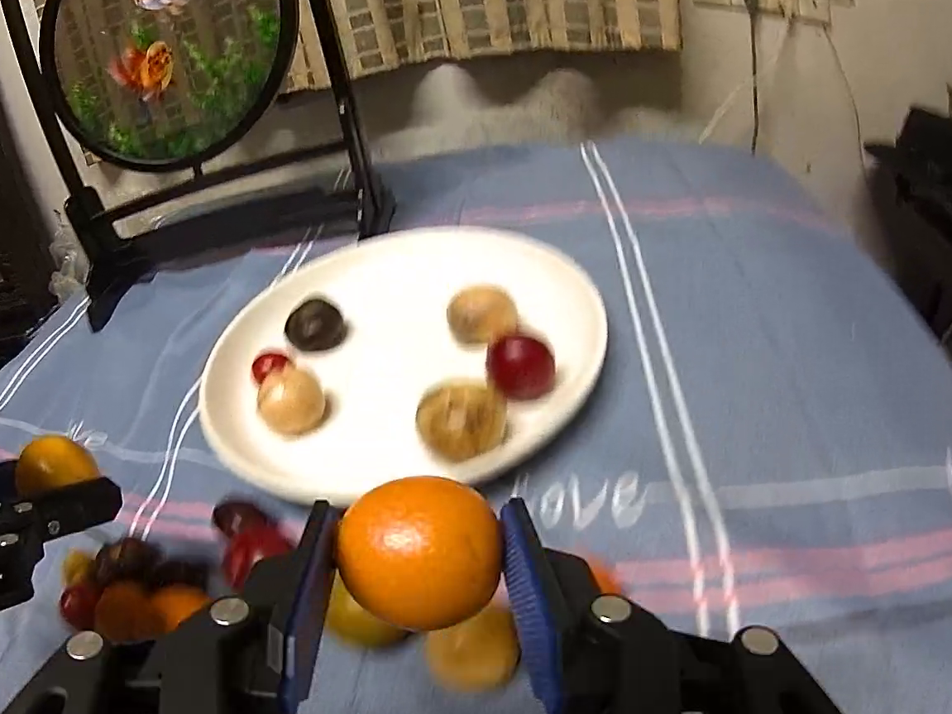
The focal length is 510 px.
In the real world, how wide is the tangerine @ (418, 541)?
Roughly 3.6 cm

Depth of the blue cloth @ (781, 456) from the viewer?
Roughly 20.5 cm

depth from camera for the tangerine @ (418, 541)
Roughly 10.0 cm

Can you tell me which is farther away, the black stand @ (119, 261) or the white plate @ (394, 284)?
The black stand

